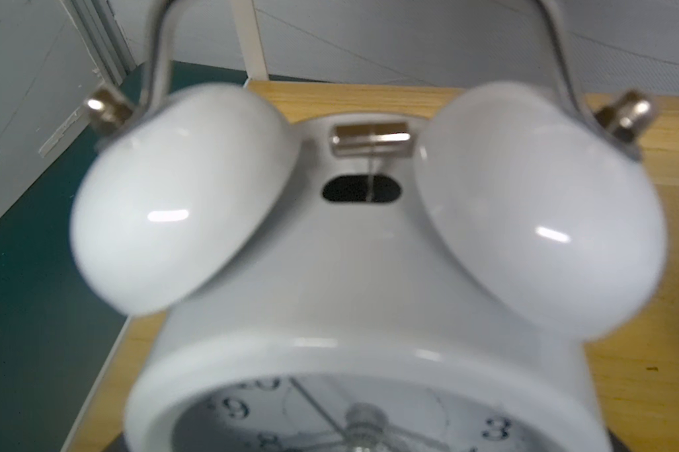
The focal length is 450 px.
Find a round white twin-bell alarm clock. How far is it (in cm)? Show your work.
Location: (387, 267)
Endpoints: (74, 205), (651, 293)
Size in the image = √((651 − 74)² + (293 − 205)²) = 584 px
True size ≈ 8.0 cm
Distance from the camera = focal length × true size ÷ size in the image = 450 × 8.0 ÷ 584 = 6.2 cm
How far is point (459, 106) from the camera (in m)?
0.070
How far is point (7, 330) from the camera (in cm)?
34.2
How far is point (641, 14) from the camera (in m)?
0.396
